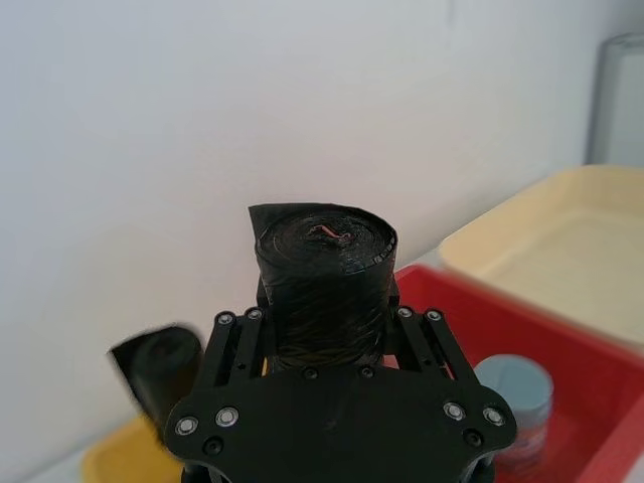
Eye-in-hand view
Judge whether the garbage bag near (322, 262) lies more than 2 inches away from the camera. yep
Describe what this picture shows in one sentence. A black robotic gripper is in front of a pale wall with a roll of black plastic between its fingers, and around it are a yellow container, a red bin with a small jar-like object in it, a cream tray and another dark roll-like object.
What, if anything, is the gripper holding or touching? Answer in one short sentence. It is holding a roll of black plastic that looks like garbage bags.
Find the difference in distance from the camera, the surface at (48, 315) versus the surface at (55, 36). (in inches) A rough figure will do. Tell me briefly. 2 inches, approximately.
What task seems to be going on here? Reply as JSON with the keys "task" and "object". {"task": "picking up or moving a roll among colored containers", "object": "roll of black plastic, likely garbage bags"}
